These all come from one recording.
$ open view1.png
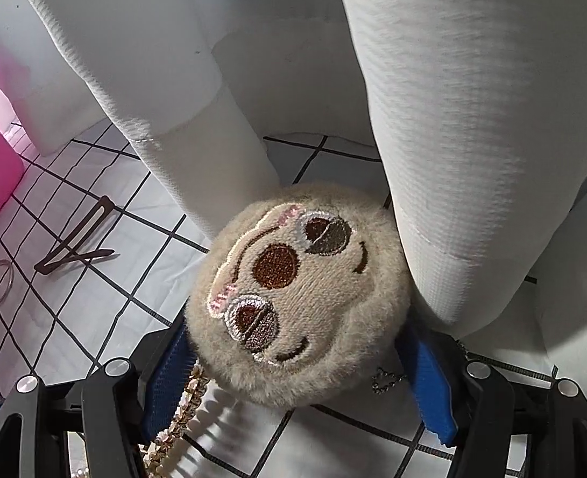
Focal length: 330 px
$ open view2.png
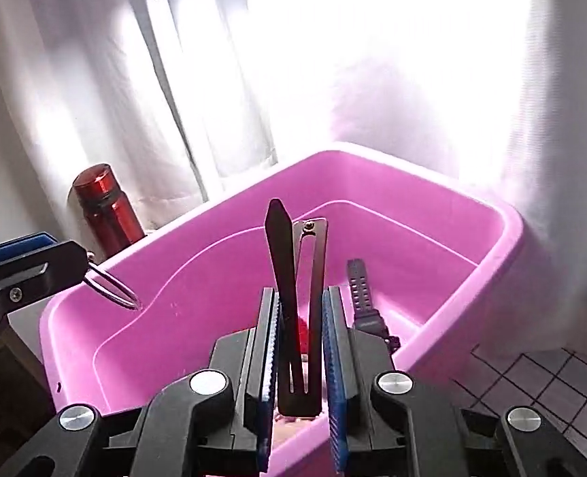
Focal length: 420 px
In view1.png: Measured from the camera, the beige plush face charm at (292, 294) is 0.090 m away.
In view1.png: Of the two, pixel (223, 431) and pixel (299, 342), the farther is pixel (223, 431).
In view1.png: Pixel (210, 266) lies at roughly 0.099 m from the camera.
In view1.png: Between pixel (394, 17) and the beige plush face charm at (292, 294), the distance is 0.073 m.
